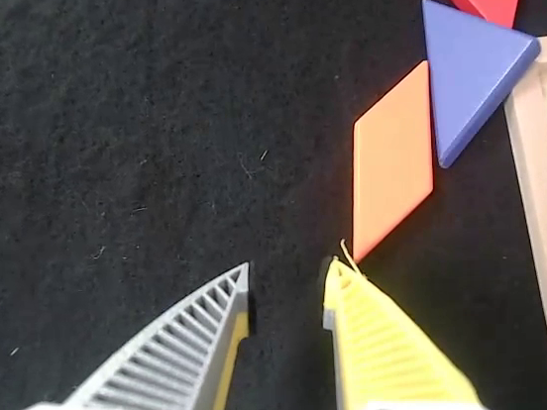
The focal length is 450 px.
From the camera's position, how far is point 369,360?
0.288 ft

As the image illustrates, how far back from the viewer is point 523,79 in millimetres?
150

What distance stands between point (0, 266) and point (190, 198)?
0.07 m

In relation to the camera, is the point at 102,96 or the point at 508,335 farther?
the point at 102,96

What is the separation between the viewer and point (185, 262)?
6.10 inches

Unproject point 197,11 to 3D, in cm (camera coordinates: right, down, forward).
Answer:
(-3.1, -7.8, 18.4)

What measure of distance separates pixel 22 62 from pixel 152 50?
5.7cm

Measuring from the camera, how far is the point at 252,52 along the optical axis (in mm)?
174

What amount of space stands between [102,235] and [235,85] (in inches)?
2.90

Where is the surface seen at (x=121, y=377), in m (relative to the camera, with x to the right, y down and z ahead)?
(-0.027, 0.031, 0.081)

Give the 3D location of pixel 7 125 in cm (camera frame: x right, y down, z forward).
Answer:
(-10.6, -3.2, 18.4)

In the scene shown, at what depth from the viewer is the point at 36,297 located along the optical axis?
161 millimetres

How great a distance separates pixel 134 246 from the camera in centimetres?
16.0

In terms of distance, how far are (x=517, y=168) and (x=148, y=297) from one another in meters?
0.13

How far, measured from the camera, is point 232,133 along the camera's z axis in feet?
0.55

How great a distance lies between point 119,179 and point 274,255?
66 mm

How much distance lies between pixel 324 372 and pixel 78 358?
8.2 centimetres

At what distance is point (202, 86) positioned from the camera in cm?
17.4

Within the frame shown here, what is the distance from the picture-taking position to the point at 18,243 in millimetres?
168
